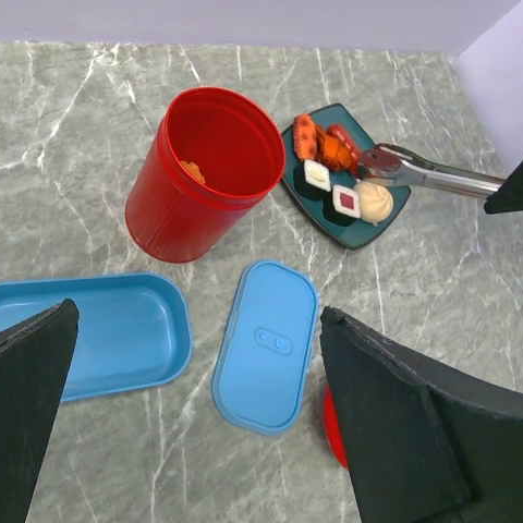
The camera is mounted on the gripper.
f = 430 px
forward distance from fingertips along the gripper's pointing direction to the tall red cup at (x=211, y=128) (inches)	10.9
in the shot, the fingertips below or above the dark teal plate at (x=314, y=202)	below
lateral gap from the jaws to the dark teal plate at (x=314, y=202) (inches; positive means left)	-5.1
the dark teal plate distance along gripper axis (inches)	12.8
